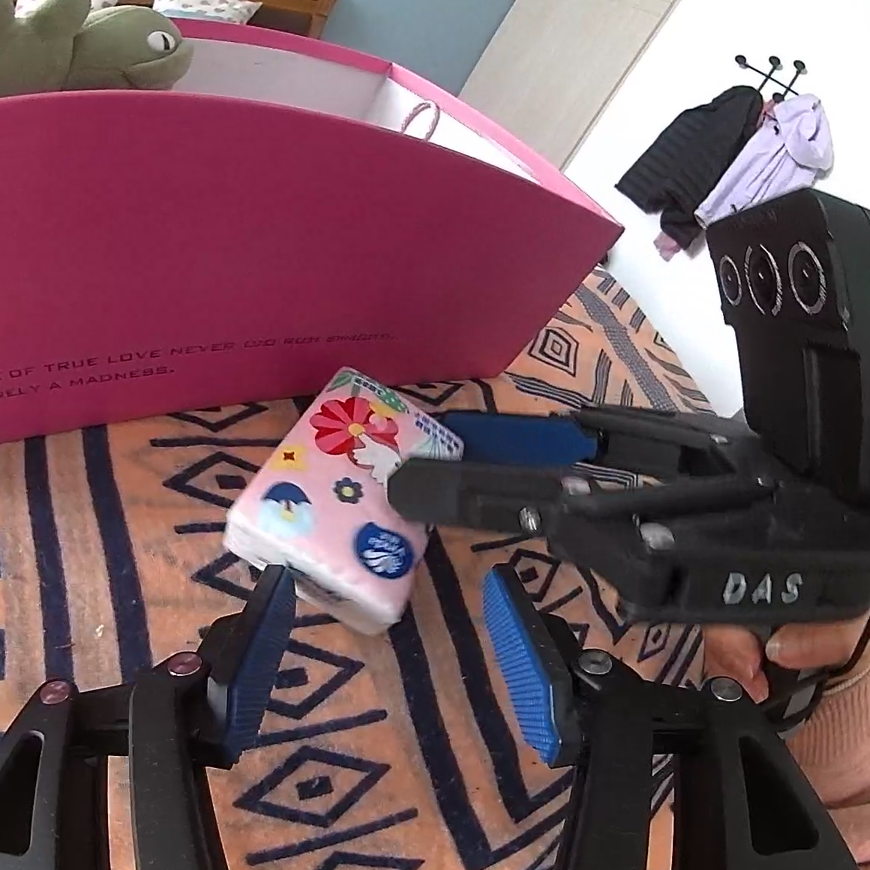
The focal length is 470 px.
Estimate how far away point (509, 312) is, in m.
0.19
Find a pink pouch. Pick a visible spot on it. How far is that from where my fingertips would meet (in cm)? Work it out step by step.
Where the fingertips would meet: pixel (393, 579), depth ≈ 13.1 cm
Pink pouch: pixel (316, 512), depth ≈ 12.2 cm
Forward = object depth − fingertip depth = 12.2 − 13.1 = -0.9 cm
Right of the fingertips ≈ -2.0 cm
Down from the fingertips ≈ -2.0 cm
Distance = √(forward² + right² + down²) = √((-0.9)² + (-2.0)² + (-2.0)²) = 3.0 cm
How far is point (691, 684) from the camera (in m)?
0.17
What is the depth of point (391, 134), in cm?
9.4
